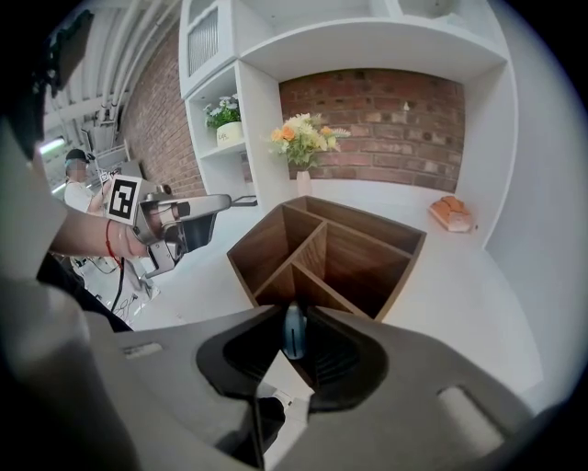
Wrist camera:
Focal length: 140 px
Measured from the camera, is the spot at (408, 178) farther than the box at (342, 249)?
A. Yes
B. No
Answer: A.
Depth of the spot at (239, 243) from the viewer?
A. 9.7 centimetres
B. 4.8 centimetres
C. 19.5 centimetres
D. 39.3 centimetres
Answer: C.
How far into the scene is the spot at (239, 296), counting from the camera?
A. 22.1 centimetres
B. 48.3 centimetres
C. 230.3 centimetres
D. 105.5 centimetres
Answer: A.
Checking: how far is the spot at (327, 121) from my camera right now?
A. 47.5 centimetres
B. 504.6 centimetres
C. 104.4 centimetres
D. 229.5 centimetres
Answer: A.
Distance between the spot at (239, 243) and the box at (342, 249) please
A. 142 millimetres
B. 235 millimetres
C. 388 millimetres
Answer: A.
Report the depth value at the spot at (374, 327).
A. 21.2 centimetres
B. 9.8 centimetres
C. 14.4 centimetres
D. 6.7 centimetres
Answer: D.
